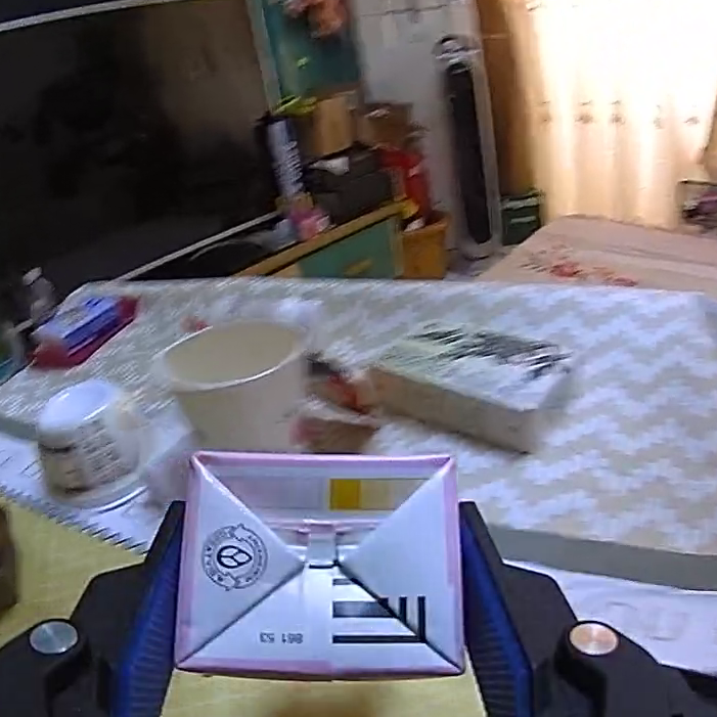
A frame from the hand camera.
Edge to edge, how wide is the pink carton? 1.7 inches
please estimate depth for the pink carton 3.7 inches
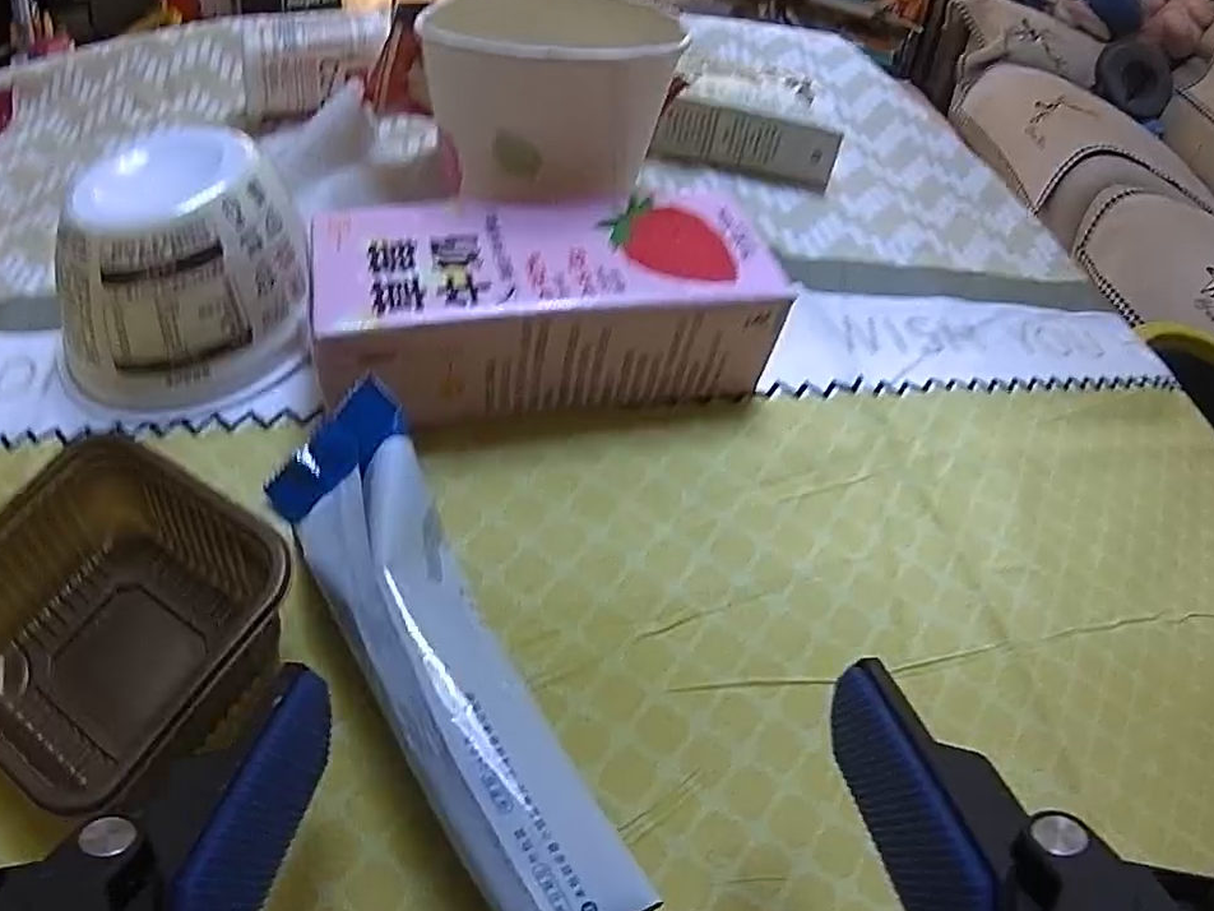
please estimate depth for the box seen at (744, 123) 11.8 inches
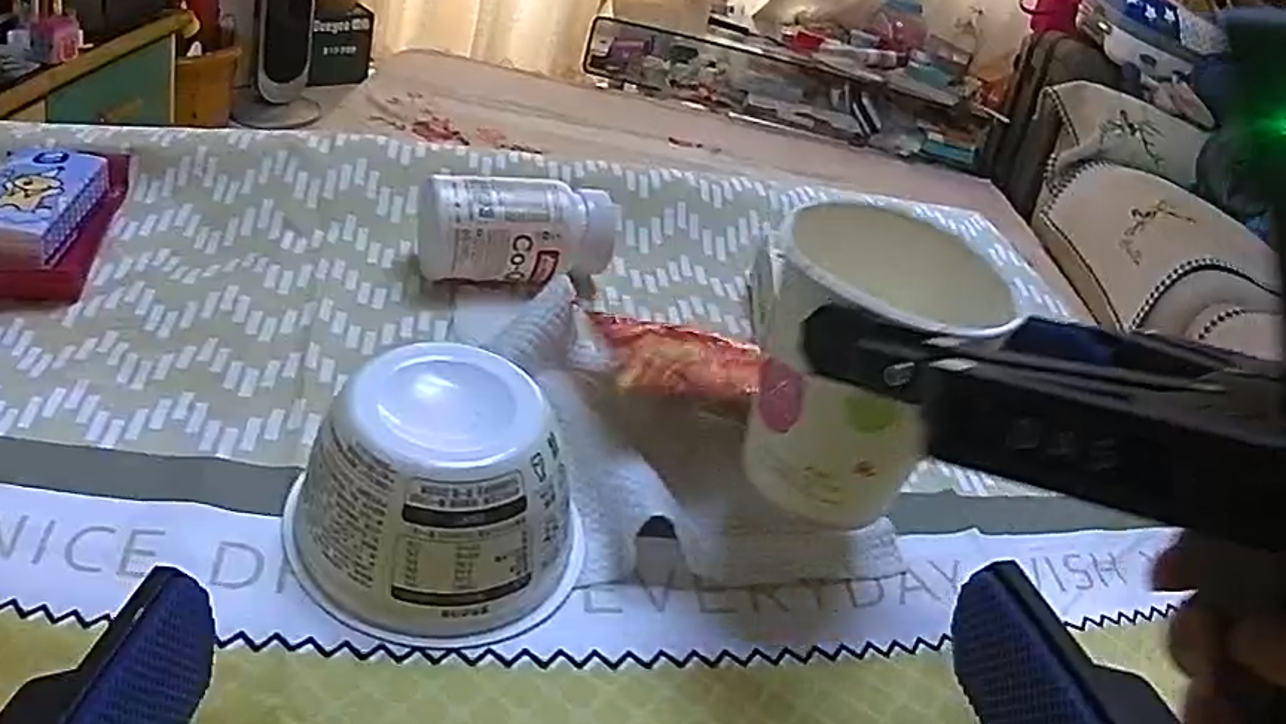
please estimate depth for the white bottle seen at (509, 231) 15.4 inches
